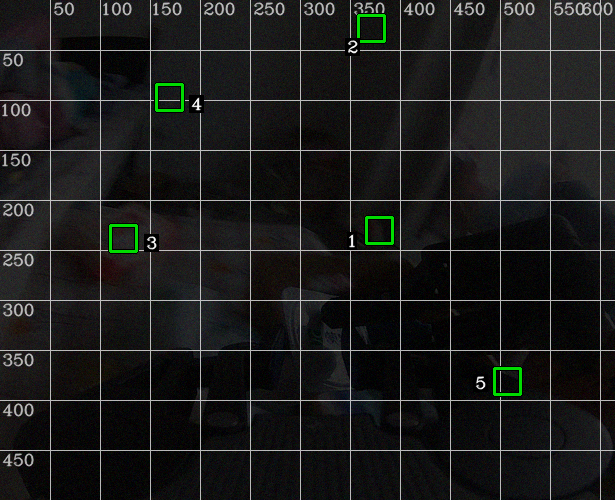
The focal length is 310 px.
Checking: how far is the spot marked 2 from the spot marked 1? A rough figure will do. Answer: About 5 feet.
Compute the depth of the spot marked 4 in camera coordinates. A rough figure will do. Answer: Around 5 feet.
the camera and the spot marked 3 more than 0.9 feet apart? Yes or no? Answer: Yes.
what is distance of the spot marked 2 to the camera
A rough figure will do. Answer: The spot marked 2 sits about 5 feet away.
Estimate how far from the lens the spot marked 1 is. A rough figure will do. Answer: Roughly 6 feet from the viewpoint.
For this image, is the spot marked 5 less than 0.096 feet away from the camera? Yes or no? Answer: No.
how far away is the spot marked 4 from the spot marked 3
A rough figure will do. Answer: About 5 feet.
